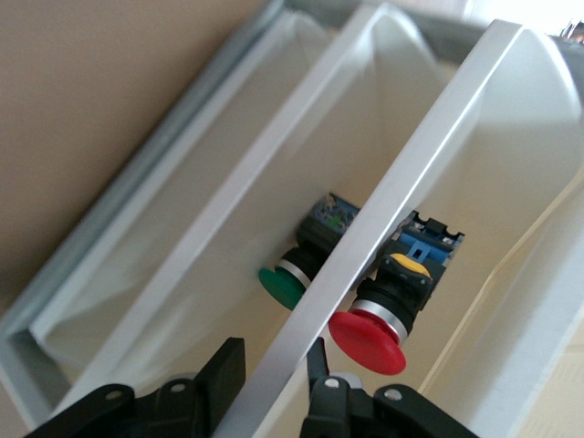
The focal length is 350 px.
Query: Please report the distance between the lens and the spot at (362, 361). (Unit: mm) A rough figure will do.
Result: about 167 millimeters
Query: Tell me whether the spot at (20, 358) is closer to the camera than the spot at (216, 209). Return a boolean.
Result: false
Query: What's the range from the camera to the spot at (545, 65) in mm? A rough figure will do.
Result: about 152 millimeters
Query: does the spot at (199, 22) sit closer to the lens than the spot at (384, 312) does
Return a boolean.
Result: false
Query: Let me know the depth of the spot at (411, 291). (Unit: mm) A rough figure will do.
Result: about 161 millimeters
